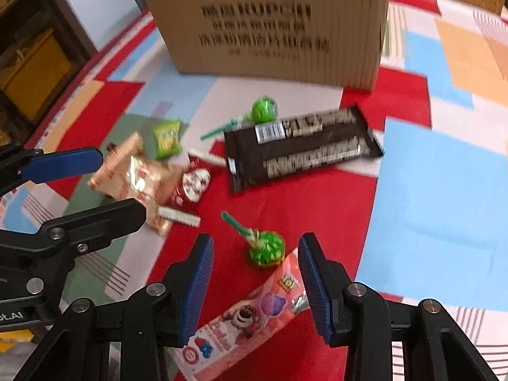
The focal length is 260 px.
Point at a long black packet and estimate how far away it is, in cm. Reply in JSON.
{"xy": [303, 145], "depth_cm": 20.9}
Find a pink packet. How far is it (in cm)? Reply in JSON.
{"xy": [248, 323], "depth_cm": 15.4}
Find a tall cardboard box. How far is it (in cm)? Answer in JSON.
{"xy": [278, 9], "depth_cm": 19.1}
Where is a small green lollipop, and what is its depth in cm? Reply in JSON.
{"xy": [265, 249], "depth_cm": 16.6}
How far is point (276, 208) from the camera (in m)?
0.20
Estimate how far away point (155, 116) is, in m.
0.28
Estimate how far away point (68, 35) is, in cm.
80.7
